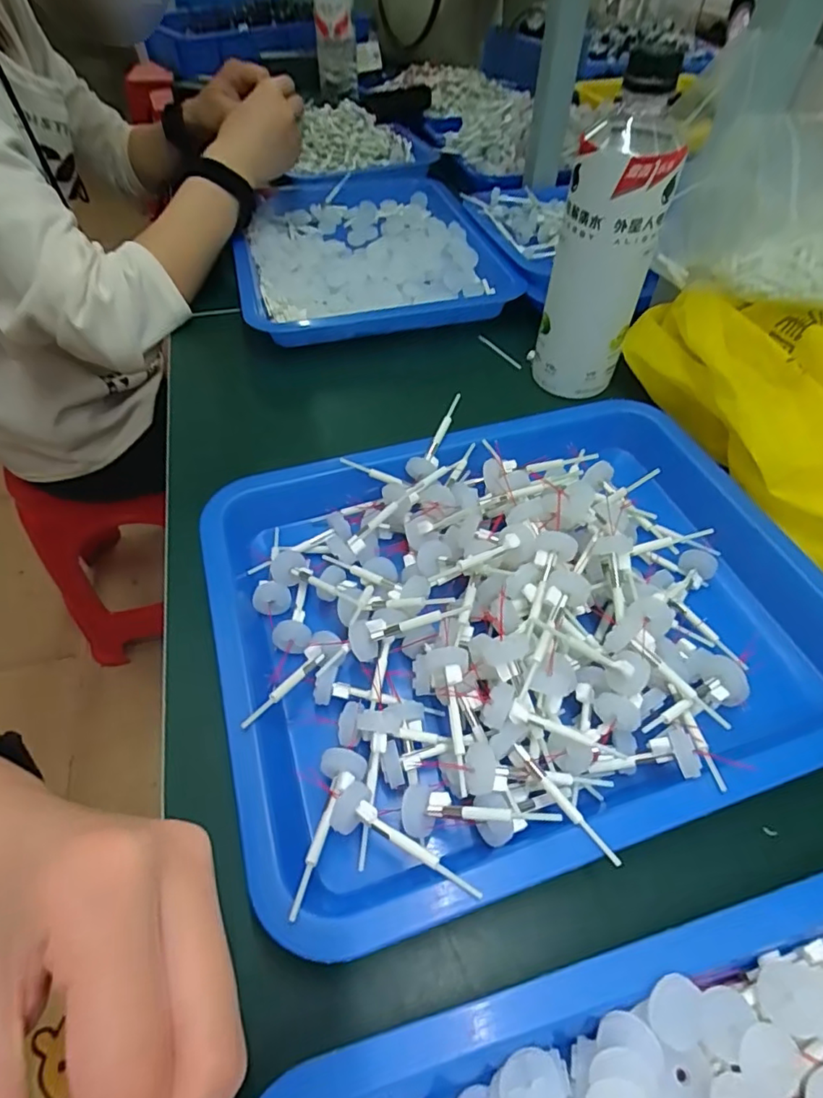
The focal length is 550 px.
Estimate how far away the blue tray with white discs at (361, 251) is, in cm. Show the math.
Edge pixels: (242, 318), (520, 278)
Physical span ~ 30.9 cm
Apparent span = sqrt((520 - 242)**2 + (318 - 278)**2) = 281 px
Distance from the camera = focal length * physical span / apparent span = 550 * 30.9 / 281 = 60.5 cm
